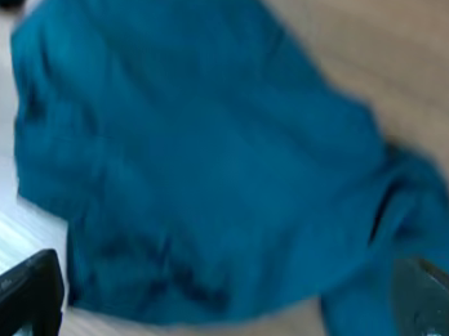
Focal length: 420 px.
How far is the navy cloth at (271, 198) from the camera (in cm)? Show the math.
True size ~ 24.5 cm
Opposite edges: (264, 313), (284, 27)
Size in the image = sqrt((284 - 264)**2 + (313 - 27)**2) = 287 px
Distance from the camera = focal length * true size / size in the image = 420 * 24.5 / 287 = 35.9 cm
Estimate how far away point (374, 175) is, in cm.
33.6
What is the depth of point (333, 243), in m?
0.33
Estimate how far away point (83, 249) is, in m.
0.38
